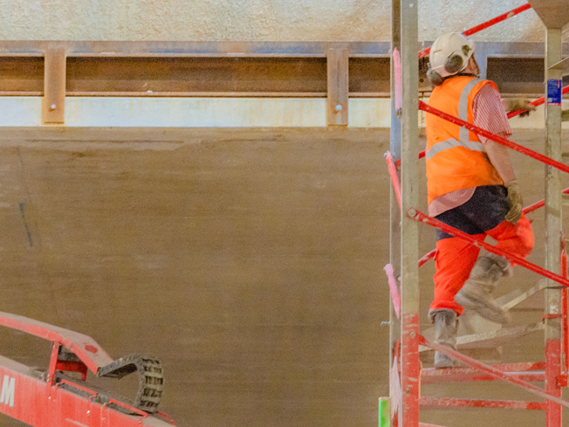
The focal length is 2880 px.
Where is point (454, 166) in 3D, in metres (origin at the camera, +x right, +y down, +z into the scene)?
(1.04, -0.29, 17.63)

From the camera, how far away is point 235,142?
2253cm

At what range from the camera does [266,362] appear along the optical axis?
28538 mm

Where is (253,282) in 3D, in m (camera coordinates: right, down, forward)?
(-0.28, 0.63, 26.14)

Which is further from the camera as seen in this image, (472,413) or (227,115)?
(472,413)

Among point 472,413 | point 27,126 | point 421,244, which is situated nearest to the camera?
point 27,126

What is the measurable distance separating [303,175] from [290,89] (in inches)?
46.8

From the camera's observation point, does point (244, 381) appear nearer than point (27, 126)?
No

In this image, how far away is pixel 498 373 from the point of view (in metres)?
16.2

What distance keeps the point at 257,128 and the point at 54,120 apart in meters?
1.56

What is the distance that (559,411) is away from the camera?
17.3 metres

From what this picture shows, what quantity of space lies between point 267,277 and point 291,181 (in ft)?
8.42

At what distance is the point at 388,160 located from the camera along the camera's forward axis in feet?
58.6

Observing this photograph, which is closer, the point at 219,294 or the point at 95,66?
the point at 95,66

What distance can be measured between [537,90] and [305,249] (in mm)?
3424

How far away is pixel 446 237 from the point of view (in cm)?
1814

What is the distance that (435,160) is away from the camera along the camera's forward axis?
1783 centimetres

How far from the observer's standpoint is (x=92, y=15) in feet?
74.2

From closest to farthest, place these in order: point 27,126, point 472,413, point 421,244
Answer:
point 27,126, point 421,244, point 472,413

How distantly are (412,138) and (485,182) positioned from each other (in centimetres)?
121

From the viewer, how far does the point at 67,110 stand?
876 inches

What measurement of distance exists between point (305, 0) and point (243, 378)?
7429 mm

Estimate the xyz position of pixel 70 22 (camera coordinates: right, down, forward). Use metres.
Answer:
(-1.68, -1.50, 22.62)
